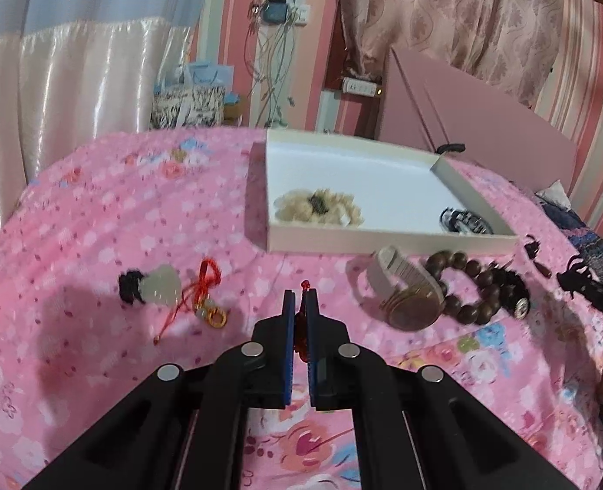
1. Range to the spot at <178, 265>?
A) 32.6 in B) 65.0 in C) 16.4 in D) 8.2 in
D
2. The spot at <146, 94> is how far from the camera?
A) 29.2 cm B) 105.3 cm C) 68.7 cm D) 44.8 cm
D
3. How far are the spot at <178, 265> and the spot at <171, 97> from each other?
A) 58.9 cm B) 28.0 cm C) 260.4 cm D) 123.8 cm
A
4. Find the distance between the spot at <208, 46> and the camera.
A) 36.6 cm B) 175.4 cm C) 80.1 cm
C
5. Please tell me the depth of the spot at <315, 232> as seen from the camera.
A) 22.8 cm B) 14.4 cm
A
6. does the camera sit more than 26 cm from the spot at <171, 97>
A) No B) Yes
B
